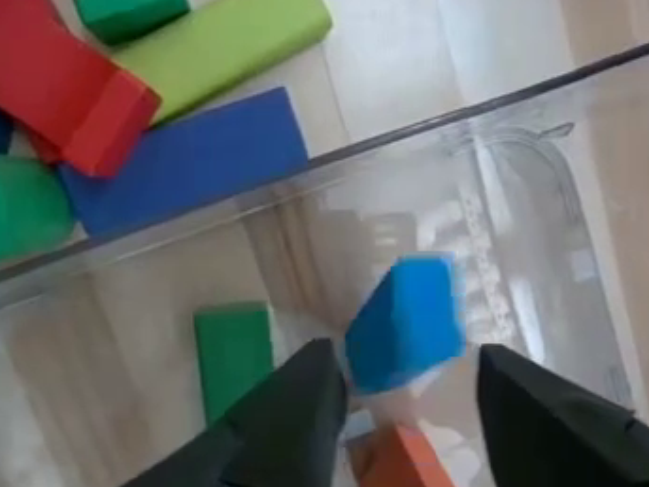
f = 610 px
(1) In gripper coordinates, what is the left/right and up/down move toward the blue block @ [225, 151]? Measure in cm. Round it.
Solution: In the gripper's frame, pointing the fingers straight at the blue block @ [225, 151] calls for a shift of 5 cm to the left and 2 cm up.
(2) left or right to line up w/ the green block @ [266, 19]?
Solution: Horizontally, the green block @ [266, 19] is offset from the gripper to the left.
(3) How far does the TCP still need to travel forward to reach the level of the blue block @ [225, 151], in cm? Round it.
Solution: In the pointing direction, the distance still to close between the jaws and the blue block @ [225, 151] is 10 cm.
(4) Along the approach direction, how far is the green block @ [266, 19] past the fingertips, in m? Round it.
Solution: The approach depth from the fingertips to the green block @ [266, 19] is about 0.11 m.
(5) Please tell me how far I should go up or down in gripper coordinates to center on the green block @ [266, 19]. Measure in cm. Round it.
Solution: The gripper's vertical error to the green block @ [266, 19], expressed in its own frame, is 6 cm up.
